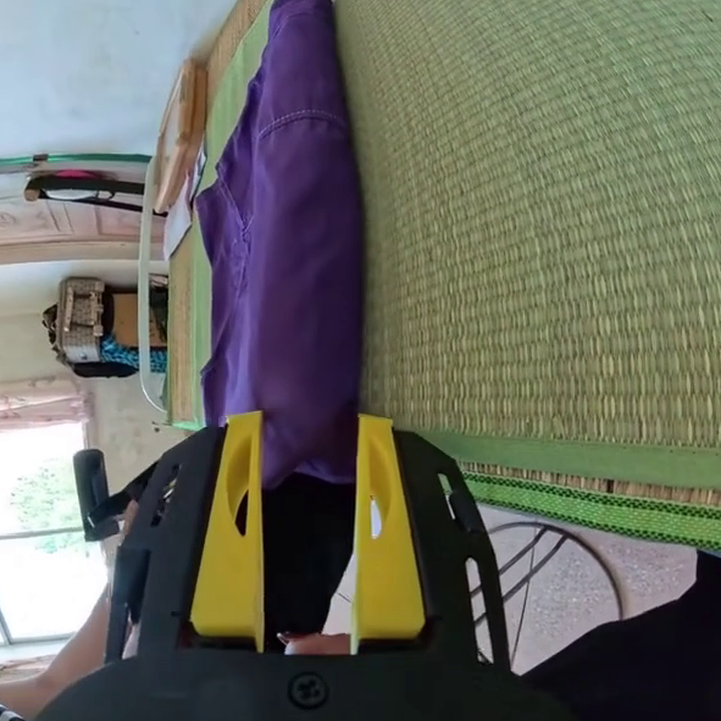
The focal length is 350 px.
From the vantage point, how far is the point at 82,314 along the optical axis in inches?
79.52

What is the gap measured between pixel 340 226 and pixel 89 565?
432.4 centimetres

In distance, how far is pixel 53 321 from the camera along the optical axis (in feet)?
6.800

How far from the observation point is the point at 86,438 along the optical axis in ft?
8.260

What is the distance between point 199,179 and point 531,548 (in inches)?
47.07

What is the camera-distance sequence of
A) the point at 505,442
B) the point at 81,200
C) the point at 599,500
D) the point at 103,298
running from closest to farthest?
the point at 599,500, the point at 505,442, the point at 81,200, the point at 103,298

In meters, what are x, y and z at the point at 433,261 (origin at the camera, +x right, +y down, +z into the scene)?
(0.050, -0.068, 0.234)

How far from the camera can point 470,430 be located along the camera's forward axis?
201mm

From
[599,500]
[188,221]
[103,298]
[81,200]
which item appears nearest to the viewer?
[599,500]

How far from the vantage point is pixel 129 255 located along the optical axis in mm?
2042

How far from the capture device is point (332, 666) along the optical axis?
4.0 cm

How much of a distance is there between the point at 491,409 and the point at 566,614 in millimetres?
860

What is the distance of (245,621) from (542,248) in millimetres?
205

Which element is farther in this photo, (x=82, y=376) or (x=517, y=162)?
(x=82, y=376)

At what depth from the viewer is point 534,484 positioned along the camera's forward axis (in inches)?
6.70

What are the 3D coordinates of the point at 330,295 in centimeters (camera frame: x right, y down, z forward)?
(-2.3, -5.0, 26.5)

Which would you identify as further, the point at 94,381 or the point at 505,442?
the point at 94,381

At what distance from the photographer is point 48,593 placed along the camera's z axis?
218.9 centimetres

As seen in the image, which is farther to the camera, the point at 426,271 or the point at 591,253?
the point at 426,271

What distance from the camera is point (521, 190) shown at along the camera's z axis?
0.183m

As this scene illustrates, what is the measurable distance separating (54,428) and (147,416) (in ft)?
3.377

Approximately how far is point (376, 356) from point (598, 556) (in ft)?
2.579

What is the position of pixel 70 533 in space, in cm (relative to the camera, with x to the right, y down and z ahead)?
(-307.2, 171.9, 248.0)
